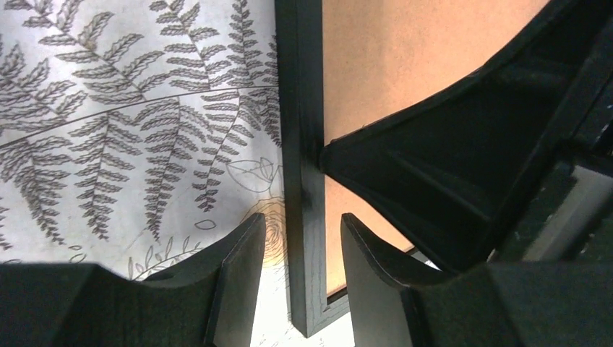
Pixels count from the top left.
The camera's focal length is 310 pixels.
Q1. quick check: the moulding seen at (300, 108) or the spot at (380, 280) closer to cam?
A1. spot at (380, 280)

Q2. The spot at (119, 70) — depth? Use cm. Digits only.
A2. 10.4

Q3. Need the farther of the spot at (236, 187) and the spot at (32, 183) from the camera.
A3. spot at (236, 187)

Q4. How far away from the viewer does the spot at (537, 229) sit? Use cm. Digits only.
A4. 7.5

